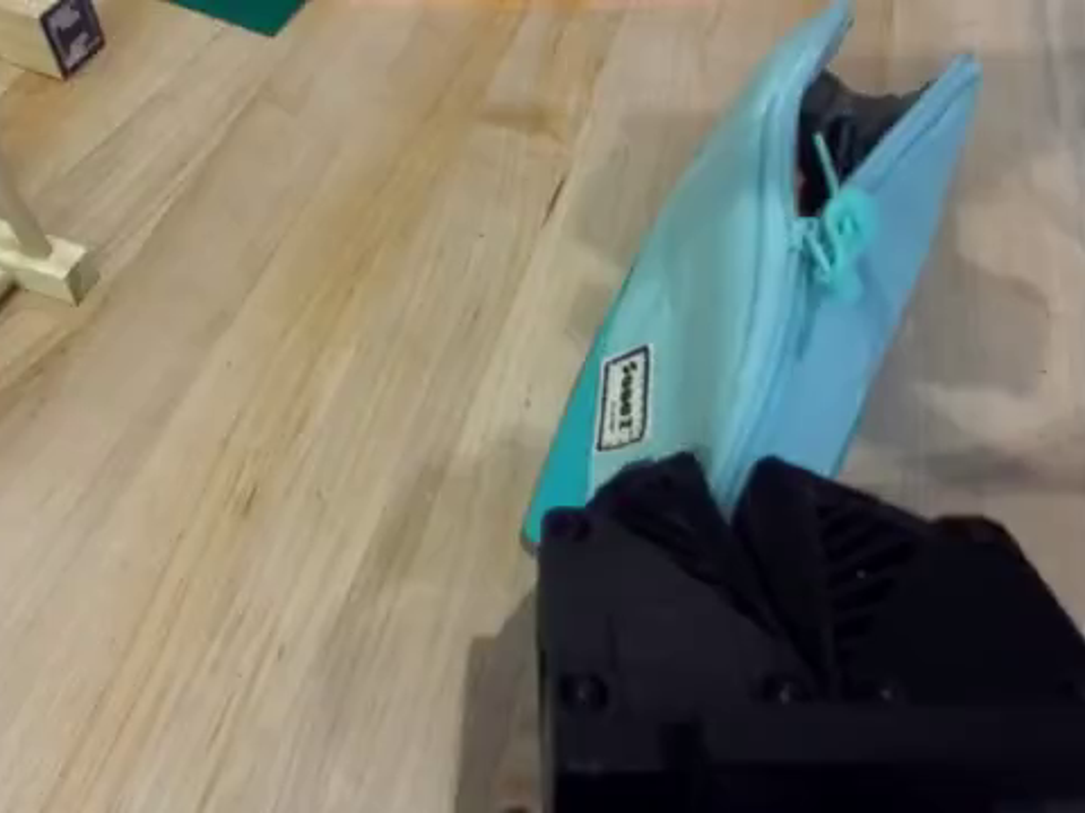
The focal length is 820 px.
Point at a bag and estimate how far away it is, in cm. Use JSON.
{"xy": [735, 339], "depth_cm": 21.0}
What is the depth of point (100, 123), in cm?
33.5
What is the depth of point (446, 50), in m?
0.385
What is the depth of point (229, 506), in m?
0.257
